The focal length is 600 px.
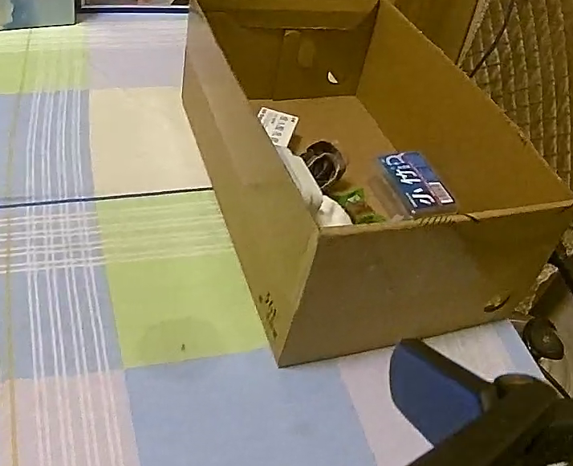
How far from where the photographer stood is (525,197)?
0.453m

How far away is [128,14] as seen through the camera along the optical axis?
0.751 meters

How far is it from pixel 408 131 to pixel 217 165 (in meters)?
0.216

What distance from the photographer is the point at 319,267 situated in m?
0.343

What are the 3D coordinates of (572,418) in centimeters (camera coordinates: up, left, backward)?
(-3.0, -4.8, -8.7)

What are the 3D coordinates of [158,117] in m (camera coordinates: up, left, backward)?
(0.118, 0.130, -0.599)

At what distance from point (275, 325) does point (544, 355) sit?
36.7 cm

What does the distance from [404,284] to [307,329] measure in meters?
0.069

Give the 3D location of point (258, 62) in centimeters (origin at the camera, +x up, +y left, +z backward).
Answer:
(17.9, 2.8, -61.4)

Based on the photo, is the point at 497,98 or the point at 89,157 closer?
the point at 89,157

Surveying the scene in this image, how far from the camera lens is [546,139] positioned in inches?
35.19

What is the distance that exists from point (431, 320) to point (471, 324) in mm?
50

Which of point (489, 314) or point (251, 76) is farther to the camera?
point (251, 76)

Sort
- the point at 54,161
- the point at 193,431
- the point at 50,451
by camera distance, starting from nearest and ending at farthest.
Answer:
1. the point at 50,451
2. the point at 193,431
3. the point at 54,161

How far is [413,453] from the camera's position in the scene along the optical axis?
38.0 cm

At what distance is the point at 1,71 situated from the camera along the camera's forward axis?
1.987ft

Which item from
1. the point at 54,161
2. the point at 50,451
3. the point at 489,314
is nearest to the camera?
the point at 50,451

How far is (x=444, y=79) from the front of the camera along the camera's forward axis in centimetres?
53.3

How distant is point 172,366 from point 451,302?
20.2 cm

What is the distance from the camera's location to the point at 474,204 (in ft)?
1.699

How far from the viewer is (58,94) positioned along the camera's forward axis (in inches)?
23.45

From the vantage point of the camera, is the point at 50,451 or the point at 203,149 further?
the point at 203,149

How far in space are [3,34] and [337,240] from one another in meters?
0.565
